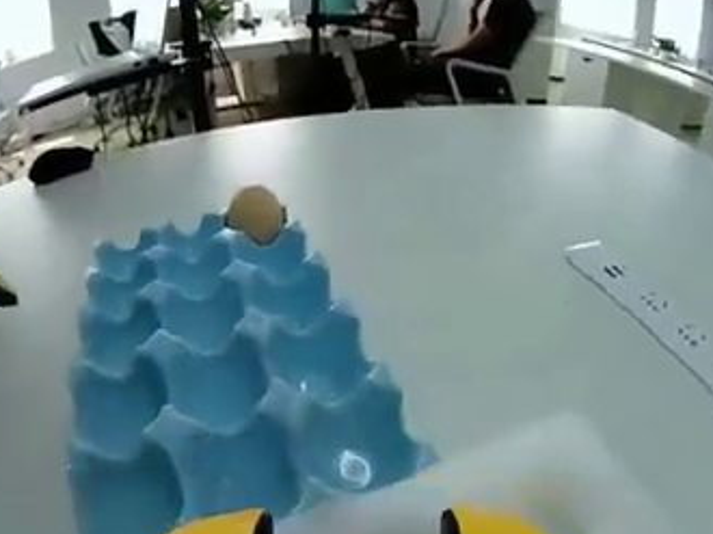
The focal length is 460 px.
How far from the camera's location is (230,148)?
55.0cm

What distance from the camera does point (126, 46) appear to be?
1.969 m

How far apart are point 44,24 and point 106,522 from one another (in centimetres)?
486.5

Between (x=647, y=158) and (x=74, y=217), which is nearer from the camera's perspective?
(x=74, y=217)

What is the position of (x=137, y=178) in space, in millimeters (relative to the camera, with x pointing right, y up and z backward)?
(-257, 108, -486)

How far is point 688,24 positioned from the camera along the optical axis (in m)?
4.523

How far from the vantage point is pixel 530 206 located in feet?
1.349

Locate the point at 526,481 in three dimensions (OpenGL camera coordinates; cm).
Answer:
(6.2, -7.7, -14.5)

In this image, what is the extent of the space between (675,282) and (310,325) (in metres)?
0.301

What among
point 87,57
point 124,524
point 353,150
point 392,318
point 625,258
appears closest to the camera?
point 124,524

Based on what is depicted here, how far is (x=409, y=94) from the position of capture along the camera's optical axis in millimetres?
2073

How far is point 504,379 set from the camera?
0.232 metres

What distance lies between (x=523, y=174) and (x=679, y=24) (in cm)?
687.8

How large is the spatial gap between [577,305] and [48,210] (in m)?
0.527

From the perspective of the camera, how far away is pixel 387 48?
2119 mm

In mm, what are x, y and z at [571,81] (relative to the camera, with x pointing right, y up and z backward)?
(1518, 1347, -2796)

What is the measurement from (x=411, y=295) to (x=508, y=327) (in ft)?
0.219

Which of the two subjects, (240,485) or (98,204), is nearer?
(240,485)

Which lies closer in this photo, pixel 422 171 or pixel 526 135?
pixel 422 171

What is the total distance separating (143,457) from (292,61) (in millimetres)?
2325

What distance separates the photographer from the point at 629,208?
420 millimetres

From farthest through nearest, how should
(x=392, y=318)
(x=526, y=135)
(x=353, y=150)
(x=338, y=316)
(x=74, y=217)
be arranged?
(x=526, y=135)
(x=353, y=150)
(x=74, y=217)
(x=392, y=318)
(x=338, y=316)

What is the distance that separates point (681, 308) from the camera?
282 mm
